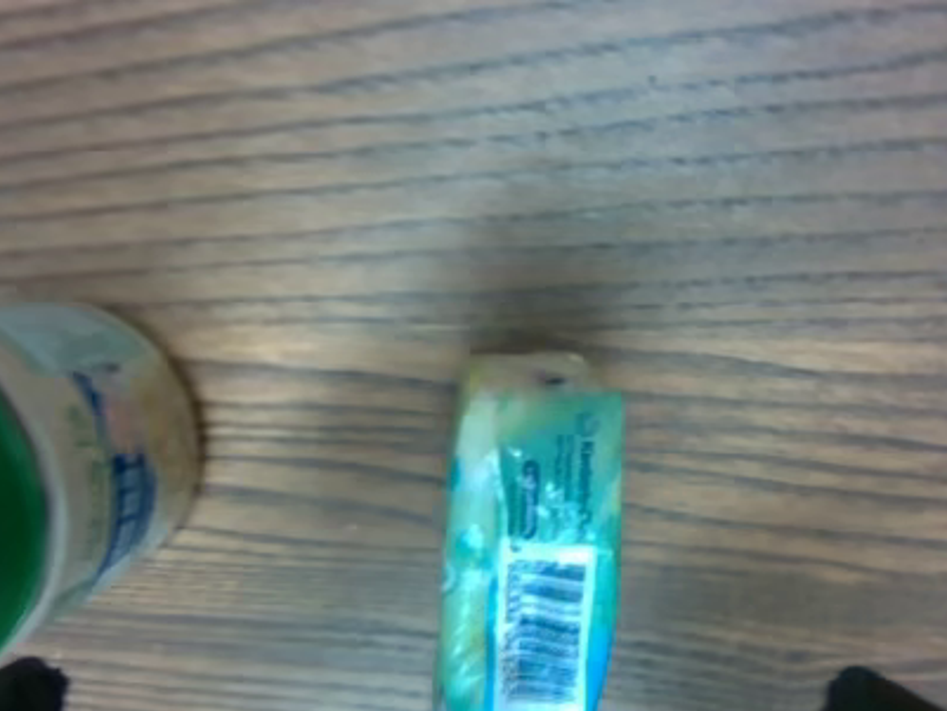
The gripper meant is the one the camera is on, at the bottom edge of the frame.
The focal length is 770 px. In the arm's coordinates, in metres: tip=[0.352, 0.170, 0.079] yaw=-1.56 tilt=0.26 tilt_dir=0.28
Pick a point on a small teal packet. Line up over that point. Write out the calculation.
Small teal packet: pixel (534, 468)
Going straight down, the gripper lands at: (475, 607)
Gap right in the picture ≈ 0.009 m
Gap up in the picture ≈ 0.023 m
Picture right, in the arm's axes = (cos(yaw), sin(yaw)) = (cos(-1.56), sin(-1.56)) = (0.011, -1.000)
Picture up, in the arm's axes = (-sin(yaw), cos(yaw)) = (1.000, 0.011)
Move = gap right * picture right + gap up * picture up = 0.009 * (0.011, -1.000) + 0.023 * (1.000, 0.011) = (0.023, -0.009) m
New position = tip + move = (0.352, 0.170) + (0.023, -0.009) = (0.375, 0.161) m
Distance to move = sqrt(0.023^2 + (-0.009)^2) = 0.025 m
Lined up already (within 0.02 m)? 0.025 >= 0.02, so no
